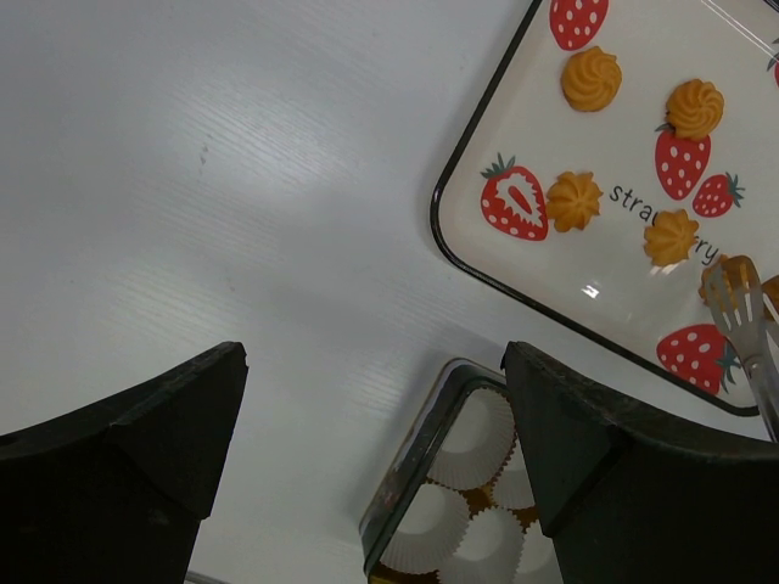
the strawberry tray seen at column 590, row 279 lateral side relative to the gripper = right
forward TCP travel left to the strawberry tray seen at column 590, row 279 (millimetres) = 158
